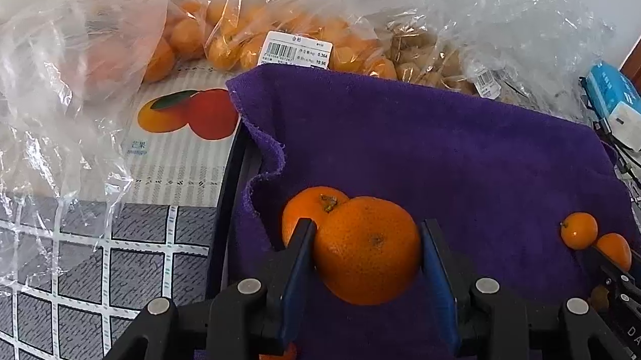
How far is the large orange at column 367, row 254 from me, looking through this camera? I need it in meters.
0.097 meters
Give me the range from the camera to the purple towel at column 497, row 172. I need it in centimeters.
24.0 centimeters
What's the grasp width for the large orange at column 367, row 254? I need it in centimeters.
3.8 centimeters
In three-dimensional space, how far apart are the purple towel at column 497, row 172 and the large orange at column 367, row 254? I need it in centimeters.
17.9 centimeters
